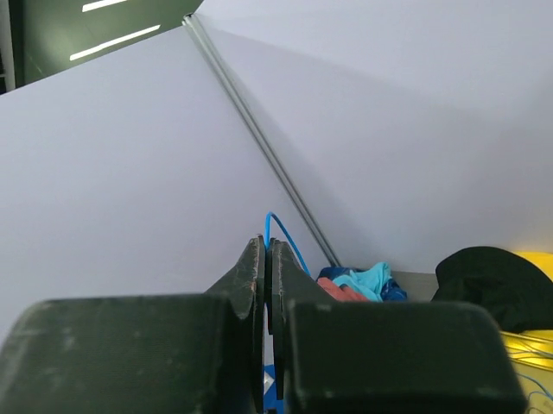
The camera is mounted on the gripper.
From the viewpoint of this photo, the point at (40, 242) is 709 mm away.
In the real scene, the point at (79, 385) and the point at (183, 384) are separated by 9 mm, point to point.
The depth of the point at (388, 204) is 890 mm.
